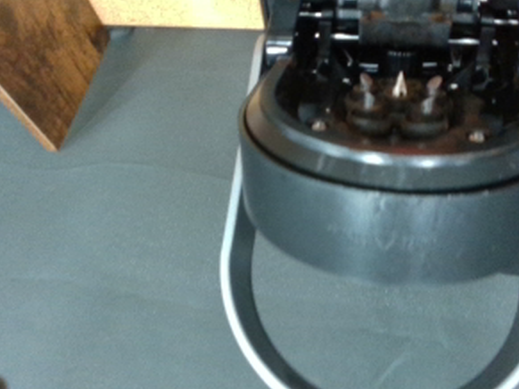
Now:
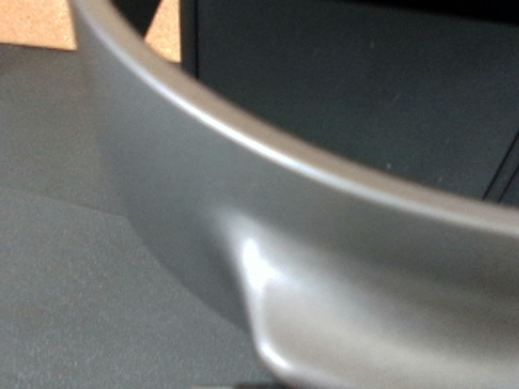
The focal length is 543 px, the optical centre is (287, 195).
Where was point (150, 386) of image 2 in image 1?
[274, 317]
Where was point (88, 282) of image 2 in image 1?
hidden
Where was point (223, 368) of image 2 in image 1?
[323, 306]
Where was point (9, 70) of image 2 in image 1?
[150, 55]
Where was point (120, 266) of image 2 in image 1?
hidden
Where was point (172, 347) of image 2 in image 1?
[287, 289]
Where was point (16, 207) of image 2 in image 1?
[173, 184]
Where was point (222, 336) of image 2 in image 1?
[321, 282]
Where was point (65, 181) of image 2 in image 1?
[203, 158]
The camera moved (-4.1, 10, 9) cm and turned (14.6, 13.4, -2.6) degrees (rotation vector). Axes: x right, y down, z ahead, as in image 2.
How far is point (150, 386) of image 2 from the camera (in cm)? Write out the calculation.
Match in image 1: (274, 317)
Lens distortion: small
Without the rotation = (274, 317) rotated by (-14.6, -13.4, 2.6) degrees = (125, 479)
Disparity in y = 479 − 386 = 93 px
Pixels from centre = 479 − 195 = 284 px
Depth = (focal length × move down − pixels from centre × move ahead) / disparity = (543 × 10 − 284 × 9) / 93 = (5430 − 2556) / 93 = 2874 / 93 = 30.9 cm
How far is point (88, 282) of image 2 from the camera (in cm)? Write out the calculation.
Match in image 1: hidden, so can't triangulate
Depth by eye ≈ 34.7 cm
